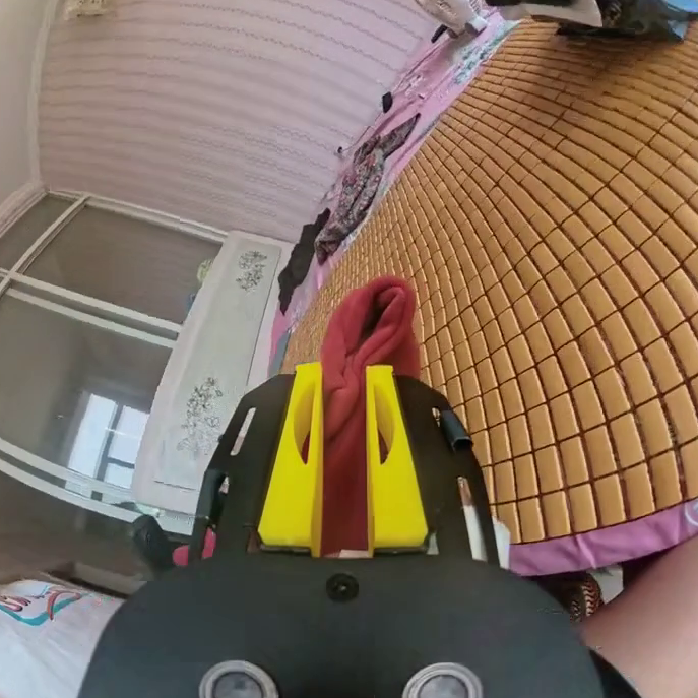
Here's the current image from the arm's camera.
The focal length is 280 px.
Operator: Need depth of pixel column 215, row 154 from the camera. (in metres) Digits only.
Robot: 1.65
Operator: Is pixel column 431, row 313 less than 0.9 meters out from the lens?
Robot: yes
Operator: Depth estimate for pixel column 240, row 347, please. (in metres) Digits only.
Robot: 1.60
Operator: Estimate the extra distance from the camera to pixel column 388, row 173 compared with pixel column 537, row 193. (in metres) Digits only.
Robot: 0.56
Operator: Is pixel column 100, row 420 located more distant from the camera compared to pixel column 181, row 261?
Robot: no
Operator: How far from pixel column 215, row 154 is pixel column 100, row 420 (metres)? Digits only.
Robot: 1.93
